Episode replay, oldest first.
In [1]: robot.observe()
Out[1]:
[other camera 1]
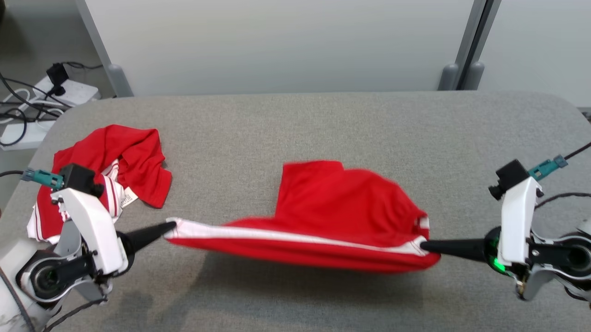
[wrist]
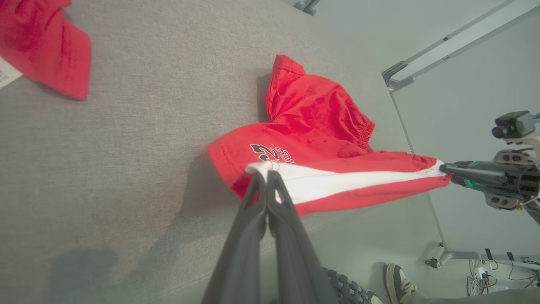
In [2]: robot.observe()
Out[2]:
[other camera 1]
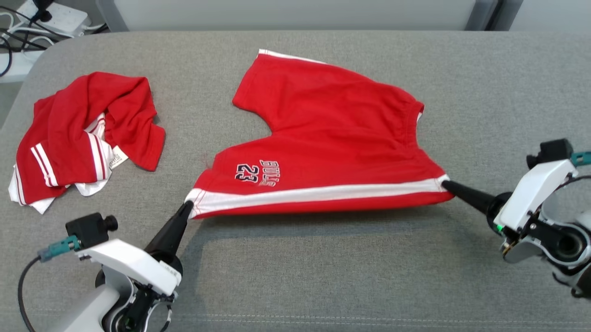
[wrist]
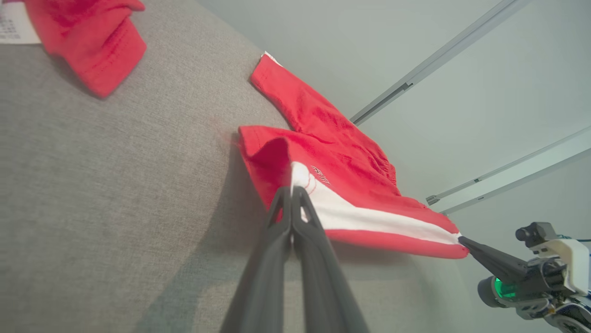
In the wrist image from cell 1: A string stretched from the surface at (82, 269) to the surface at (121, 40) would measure 21.9 cm.
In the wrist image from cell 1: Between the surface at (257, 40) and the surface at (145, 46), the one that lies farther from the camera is the surface at (257, 40).
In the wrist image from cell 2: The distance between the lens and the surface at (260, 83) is 27.9 cm.
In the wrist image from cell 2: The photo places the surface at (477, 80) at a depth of 80.3 cm.
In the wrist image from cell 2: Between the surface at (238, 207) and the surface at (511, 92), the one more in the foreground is the surface at (238, 207).
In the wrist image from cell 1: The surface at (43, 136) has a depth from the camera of 16.1 cm.
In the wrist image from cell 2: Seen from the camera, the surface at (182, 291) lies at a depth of 13.0 cm.
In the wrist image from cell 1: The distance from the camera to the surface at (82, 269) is 16.3 cm.
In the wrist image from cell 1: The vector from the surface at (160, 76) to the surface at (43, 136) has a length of 11.8 cm.
